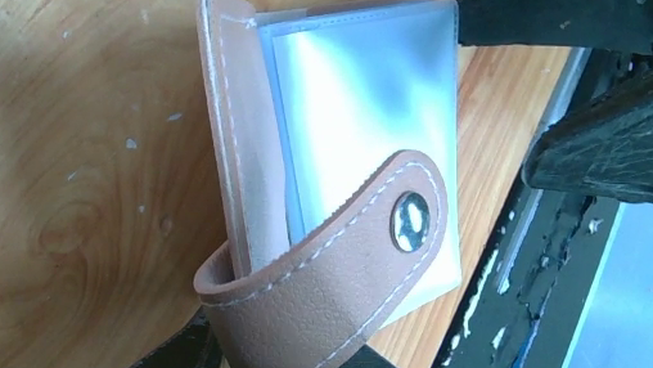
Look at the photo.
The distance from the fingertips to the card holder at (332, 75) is sixty-one millimetres.
